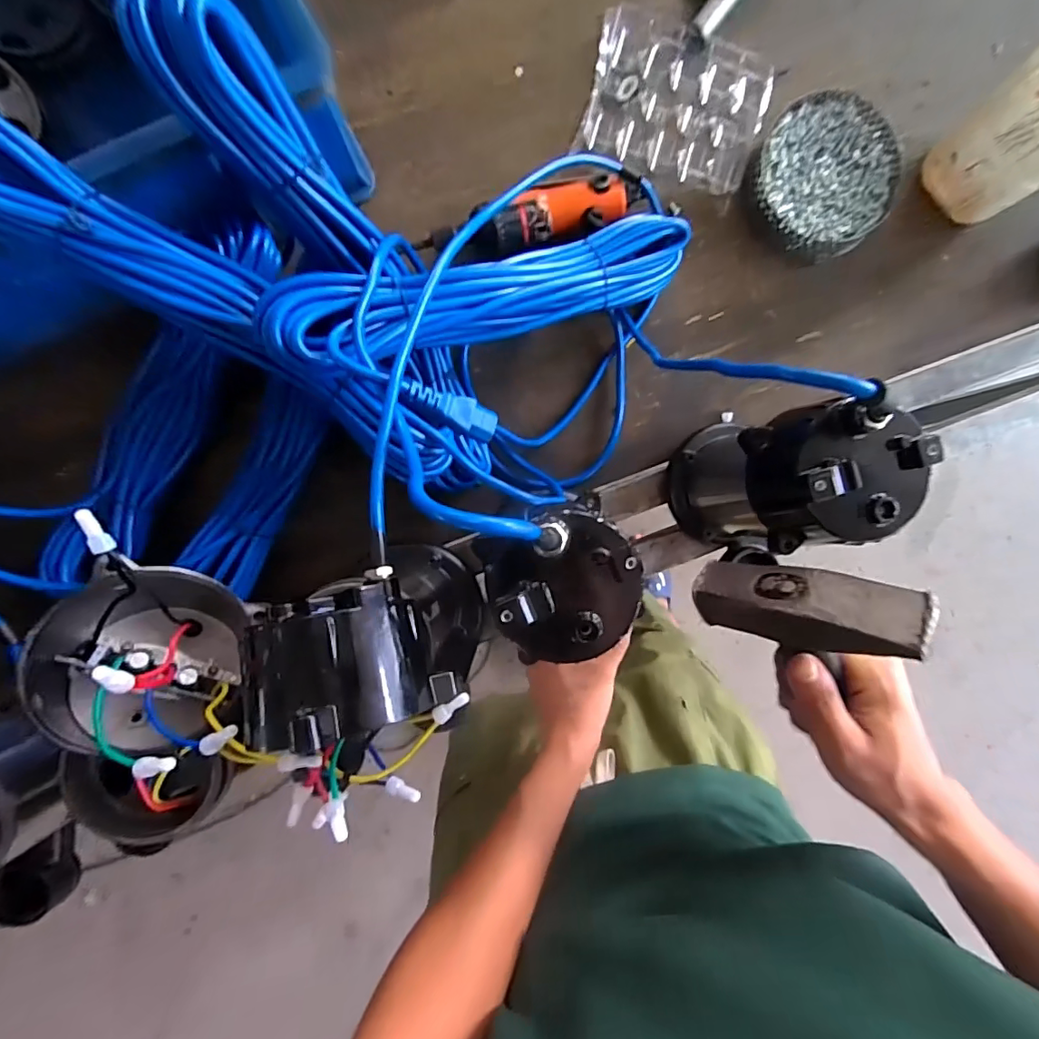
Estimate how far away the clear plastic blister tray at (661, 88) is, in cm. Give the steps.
Edge pixels: (593, 76), (762, 128)
Real span across the line of sight ≈ 16.8 cm
Apparent span = √((762 − 593)² + (128 − 76)²) = 177 px
Focal length ≈ 530 px
Distance = focal length × real span ÷ apparent span = 530 × 16.8 ÷ 177 = 50.3 cm
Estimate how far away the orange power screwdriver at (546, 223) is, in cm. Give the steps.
Edge pixels: (416, 249), (646, 191)
Real span across the line of sight ≈ 21.6 cm
Apparent span = √((646 − 416)² + (249 − 191)²) = 237 px
Distance = focal length × real span ÷ apparent span = 530 × 21.6 ÷ 237 = 48.3 cm
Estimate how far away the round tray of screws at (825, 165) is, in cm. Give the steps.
Edge pixels: (824, 90), (824, 260)
Real span across the line of sight ≈ 16.5 cm
Apparent span = 260 − 90 = 170 px
Distance = focal length × real span ÷ apparent span = 530 × 16.5 ÷ 170 = 51.4 cm
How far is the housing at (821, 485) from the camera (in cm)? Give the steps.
Edge pixels: (666, 496), (943, 459)
Real span across the line of sight ≈ 21.0 cm
Apparent span = √((943 − 666)² + (496 − 459)²) = 279 px
Distance = focal length × real span ÷ apparent span = 530 × 21.0 ÷ 279 = 39.9 cm
